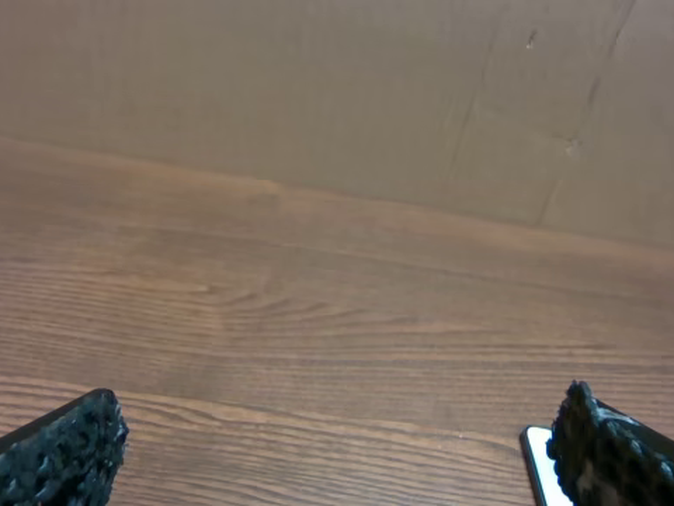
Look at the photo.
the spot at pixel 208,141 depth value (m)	0.591
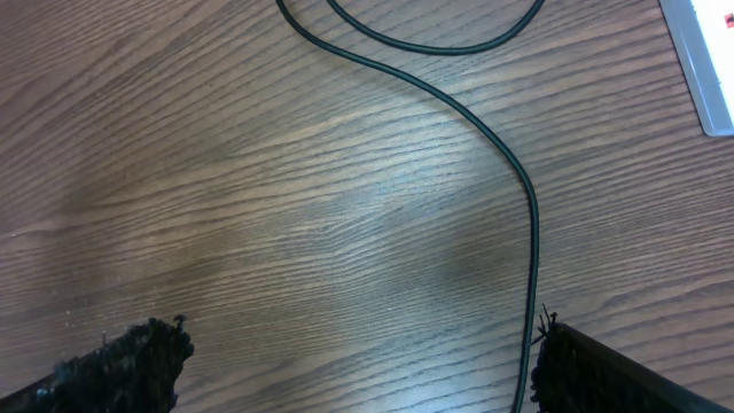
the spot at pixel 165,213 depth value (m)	0.298
